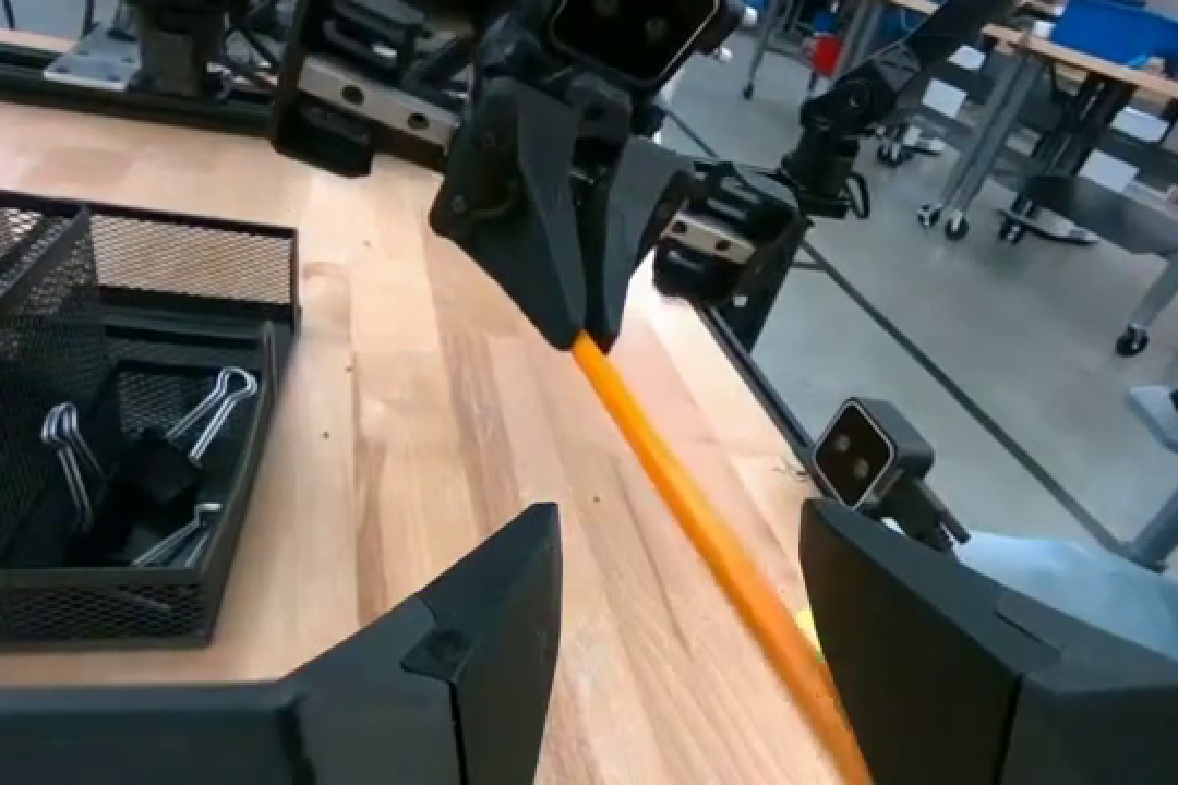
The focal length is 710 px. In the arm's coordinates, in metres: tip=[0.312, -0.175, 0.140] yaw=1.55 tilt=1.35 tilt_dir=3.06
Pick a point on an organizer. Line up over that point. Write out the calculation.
Organizer: at (142, 297)
Spot straight below the gripper: below the image
Gap right in the image ≈ -0.218 m
Gap up in the image ≈ 0.238 m
Image right, in the arm's axes = (cos(yaw), sin(yaw)) = (cos(1.55), sin(1.55)) = (0.021, 1.000)
Image up, in the arm's axes = (-sin(yaw), cos(yaw)) = (-1.000, 0.021)
Move = gap right * image right + gap up * image up = -0.218 * (0.021, 1.000) + 0.238 * (-1.000, 0.021) = (-0.243, -0.213) m
Goal = tip + move = (0.312, -0.175) + (-0.243, -0.213) = (0.069, -0.388) m
Length of the move = sqrt((-0.243)^2 + (-0.213)^2) = 0.323 m
Lined up before the move (within 0.02 m)? 0.323 >= 0.02, so no
